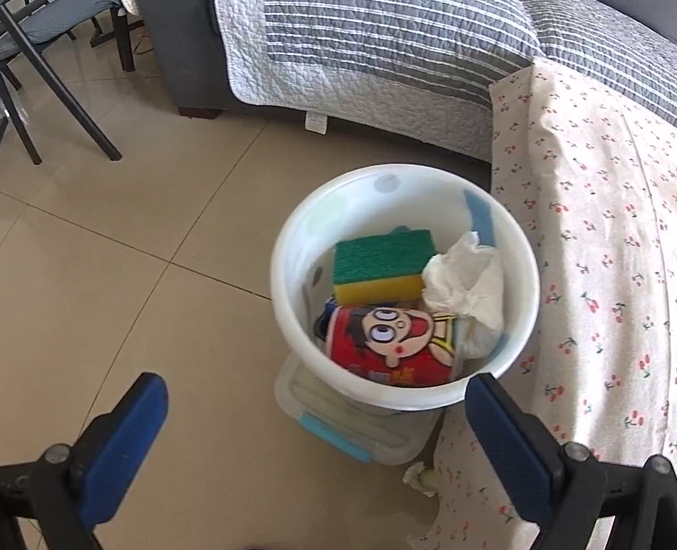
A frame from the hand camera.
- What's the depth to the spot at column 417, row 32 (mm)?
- Its depth is about 440 mm.
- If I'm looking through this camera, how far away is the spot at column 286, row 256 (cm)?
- Roughly 24.5 cm from the viewpoint.
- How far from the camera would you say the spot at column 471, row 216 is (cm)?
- The camera is 28.1 cm from the spot at column 471, row 216.
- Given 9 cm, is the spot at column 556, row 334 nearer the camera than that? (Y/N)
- N.
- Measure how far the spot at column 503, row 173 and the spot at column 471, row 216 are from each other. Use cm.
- About 17.9 cm, straight-line.
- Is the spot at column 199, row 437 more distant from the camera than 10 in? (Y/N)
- Y.
